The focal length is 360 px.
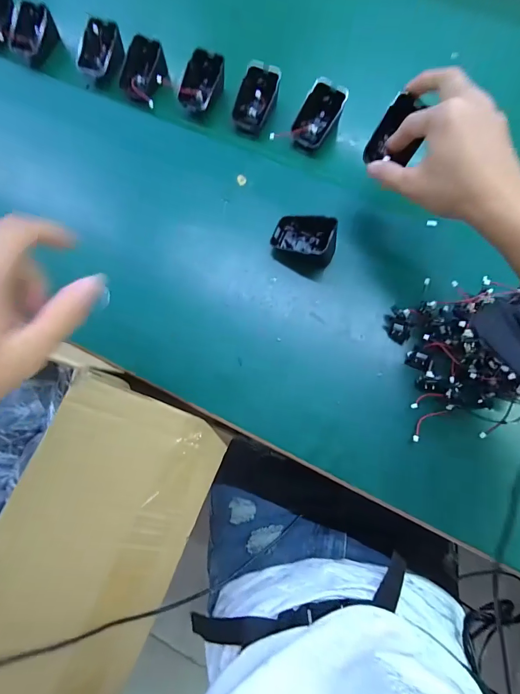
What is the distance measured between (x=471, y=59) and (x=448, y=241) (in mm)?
662

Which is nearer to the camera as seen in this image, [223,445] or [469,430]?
[469,430]

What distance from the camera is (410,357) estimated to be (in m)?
0.360

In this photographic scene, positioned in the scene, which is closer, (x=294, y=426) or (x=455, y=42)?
(x=294, y=426)

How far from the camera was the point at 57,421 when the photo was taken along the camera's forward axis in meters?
0.296

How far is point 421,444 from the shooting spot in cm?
34.7

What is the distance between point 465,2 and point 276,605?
107.3 centimetres

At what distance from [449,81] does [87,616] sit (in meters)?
0.555

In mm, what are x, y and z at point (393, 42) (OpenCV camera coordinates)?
(294, -670, 786)

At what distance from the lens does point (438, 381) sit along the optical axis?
1.142 ft

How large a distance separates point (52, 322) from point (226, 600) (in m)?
0.400

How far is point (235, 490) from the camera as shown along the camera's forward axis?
19.70 inches

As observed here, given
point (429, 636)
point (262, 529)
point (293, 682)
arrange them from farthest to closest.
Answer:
1. point (262, 529)
2. point (429, 636)
3. point (293, 682)

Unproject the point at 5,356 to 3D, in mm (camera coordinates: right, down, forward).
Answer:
(-135, 5, 189)

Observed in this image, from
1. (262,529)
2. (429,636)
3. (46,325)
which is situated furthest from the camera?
(262,529)

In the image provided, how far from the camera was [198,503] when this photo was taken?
386 mm

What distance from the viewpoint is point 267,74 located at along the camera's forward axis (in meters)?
0.434

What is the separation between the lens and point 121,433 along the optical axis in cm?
33.4

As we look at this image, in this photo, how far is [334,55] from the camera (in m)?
0.846

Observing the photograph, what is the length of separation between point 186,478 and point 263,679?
0.180 m

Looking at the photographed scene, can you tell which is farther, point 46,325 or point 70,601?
point 70,601

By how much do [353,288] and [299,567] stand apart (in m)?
0.329

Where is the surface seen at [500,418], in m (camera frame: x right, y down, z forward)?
(0.225, 0.067, 0.333)
